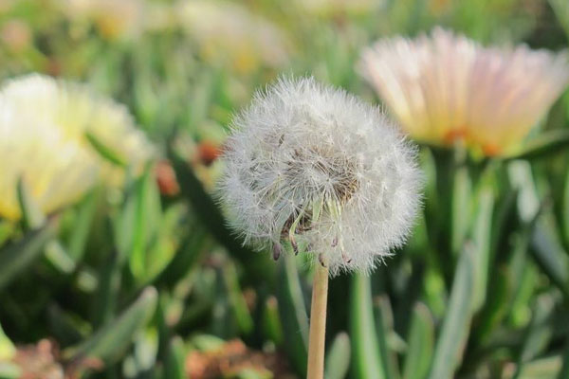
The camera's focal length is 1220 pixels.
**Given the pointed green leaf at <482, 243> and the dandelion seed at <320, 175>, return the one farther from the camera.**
the pointed green leaf

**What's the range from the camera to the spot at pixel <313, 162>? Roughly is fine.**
about 27 centimetres

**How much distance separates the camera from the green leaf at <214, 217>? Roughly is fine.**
about 40 centimetres

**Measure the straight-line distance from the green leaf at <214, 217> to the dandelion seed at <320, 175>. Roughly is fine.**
about 14 centimetres

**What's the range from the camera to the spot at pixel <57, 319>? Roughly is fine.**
about 36 centimetres

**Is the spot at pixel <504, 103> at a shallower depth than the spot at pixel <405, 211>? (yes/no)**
no

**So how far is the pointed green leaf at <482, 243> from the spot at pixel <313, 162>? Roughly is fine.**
about 12 centimetres

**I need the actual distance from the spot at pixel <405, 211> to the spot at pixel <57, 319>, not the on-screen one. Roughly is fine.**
about 13 centimetres

